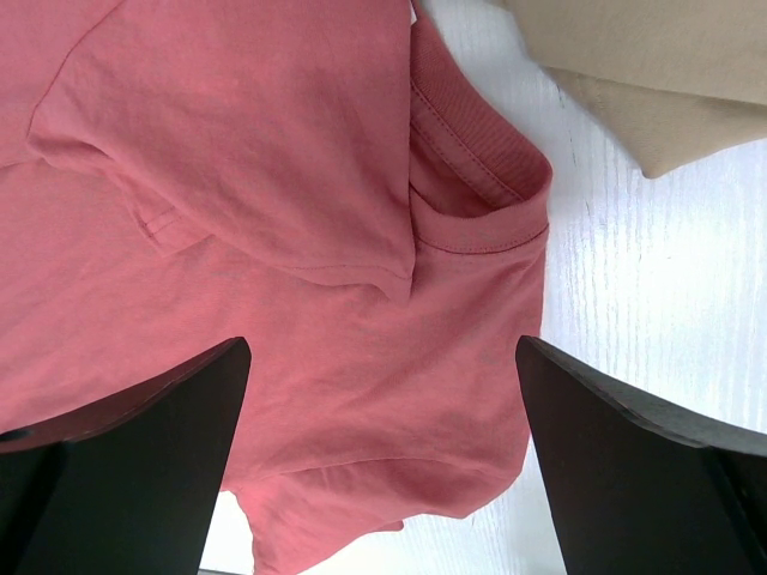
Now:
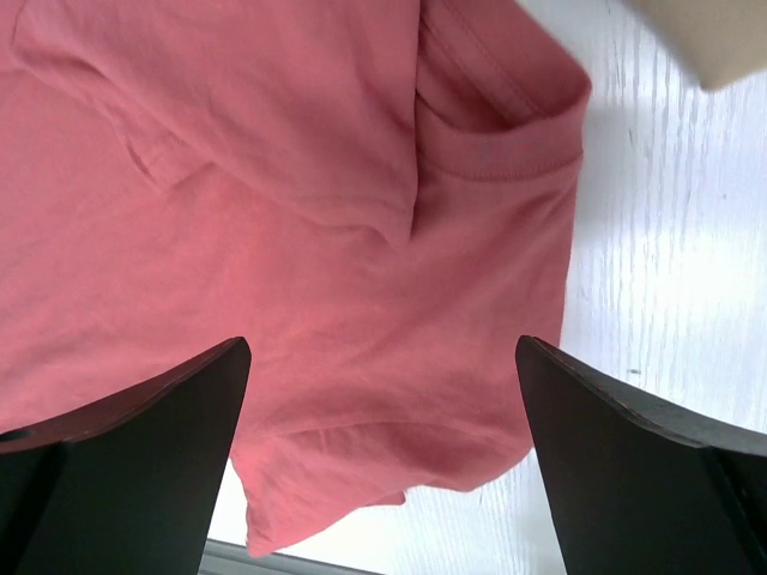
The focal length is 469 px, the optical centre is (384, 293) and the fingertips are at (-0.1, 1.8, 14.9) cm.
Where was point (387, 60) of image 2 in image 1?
[383, 148]
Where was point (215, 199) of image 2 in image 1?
[215, 263]
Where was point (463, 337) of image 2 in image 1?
[451, 381]
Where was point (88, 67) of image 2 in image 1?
[98, 151]
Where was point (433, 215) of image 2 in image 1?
[420, 280]
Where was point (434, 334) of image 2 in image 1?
[425, 380]
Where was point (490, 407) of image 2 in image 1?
[479, 443]
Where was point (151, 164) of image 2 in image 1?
[158, 231]
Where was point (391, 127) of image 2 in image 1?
[388, 204]
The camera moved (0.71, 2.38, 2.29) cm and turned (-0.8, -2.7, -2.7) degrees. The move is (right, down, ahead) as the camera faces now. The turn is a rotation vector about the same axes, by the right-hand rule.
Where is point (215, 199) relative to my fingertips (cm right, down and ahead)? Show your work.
Same point in image 1: (215, 263)
Lens distortion: small
Corrected for the turn = (215, 263) rotated by (0.8, 2.7, 2.7) degrees = (241, 250)
Parallax in y = 250 − 199 = 51 px
Pixels from centre = 250 − 293 = -43 px
Depth = (focal length × move down − pixels from centre × move ahead) / parallax = (469 × 2.38 − (-43) × 2.29) / 51 = (1116.22 − (-98.47)) / 51 = 1214.69 / 51 = 23.8 cm
Right of the camera = (x − centre x) × depth / focal length = (215 − 384) × 23.8 / 469 = -8.6 cm
Down from the camera = (y − centre y) × depth / focal length = (199 − 293) × 23.8 / 469 = -4.8 cm
From the fingertips = (right, down, depth) − fingertips = (-8.6, -4.8, 23.8) − (-0.1, 1.8, 14.9) = (-8.5, -6.6, 8.9) cm
Would closing now pinch that exact spot? no
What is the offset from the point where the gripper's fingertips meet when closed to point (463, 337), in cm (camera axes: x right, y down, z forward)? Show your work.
Same point in image 1: (451, 381)
Lens distortion: small
Corrected for the turn = (451, 381) rotated by (0.8, 2.7, 2.7) degrees = (469, 378)
Parallax in y = 378 − 337 = 41 px
Pixels from centre = 378 − 293 = 85 px
Depth = (focal length × move down − pixels from centre × move ahead) / parallax = (469 × 2.38 − 85 × 2.29) / 41 = (1116.22 − 194.65) / 41 = 921.57 / 41 = 22.5 cm
Right of the camera = (x − centre x) × depth / focal length = (463 − 384) × 22.5 / 469 = 3.8 cm
Down from the camera = (y − centre y) × depth / focal length = (337 − 293) × 22.5 / 469 = 2.1 cm
From the fingertips = (right, down, depth) − fingertips = (3.8, 2.1, 22.5) − (-0.1, 1.8, 14.9) = (3.9, 0.3, 7.6) cm
Would closing now pinch that exact spot? no
